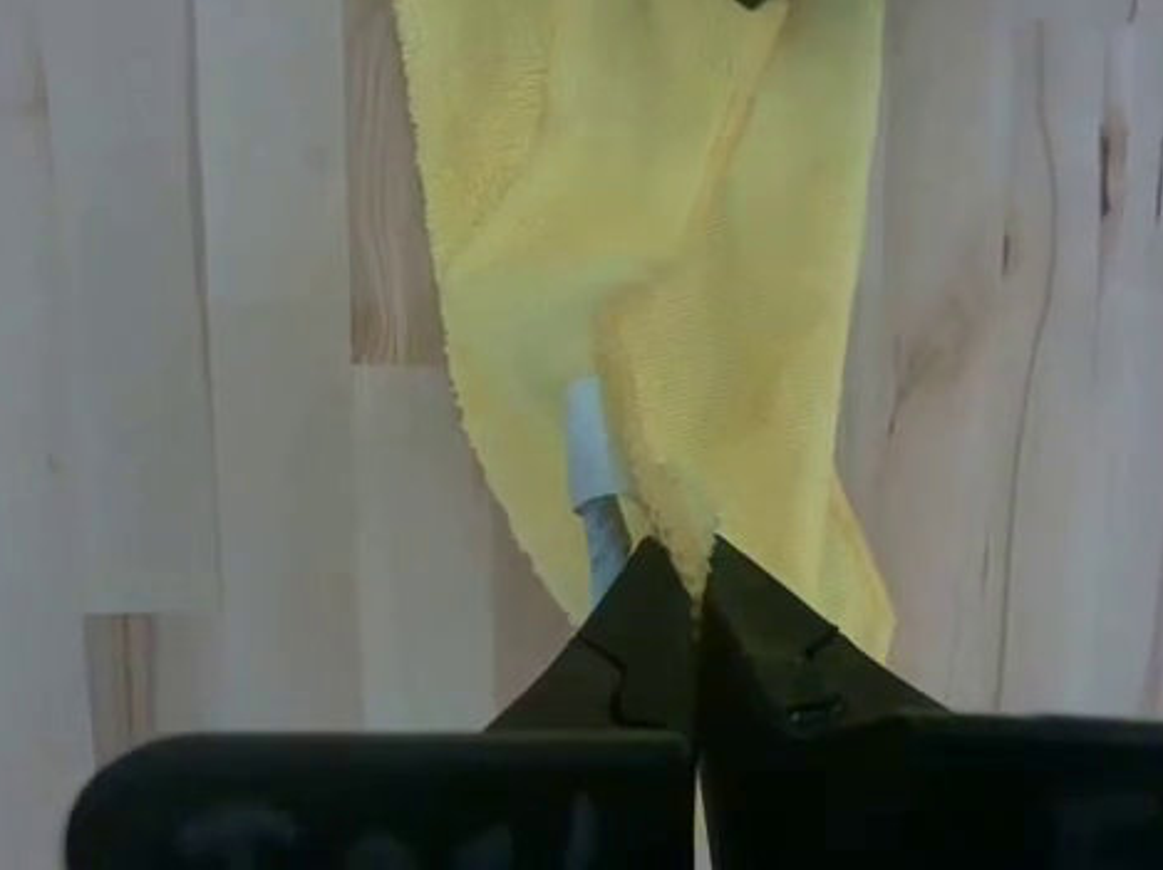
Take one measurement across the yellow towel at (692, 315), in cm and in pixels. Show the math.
True size ≈ 13.1 cm
Opposite edges: (445, 320), (849, 313)
Size in the image = √((849 − 445)² + (320 − 313)²) = 404 px
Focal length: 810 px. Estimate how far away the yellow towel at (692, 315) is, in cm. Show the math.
Distance = focal length × true size / size in the image = 810 × 13.1 / 404 = 26.3 cm
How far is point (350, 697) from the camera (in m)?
0.268
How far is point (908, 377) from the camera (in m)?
0.277
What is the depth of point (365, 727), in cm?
27.0
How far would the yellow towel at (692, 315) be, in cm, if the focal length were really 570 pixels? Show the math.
Distance = focal length × true size / size in the image = 570 × 13.1 / 404 = 18.5 cm
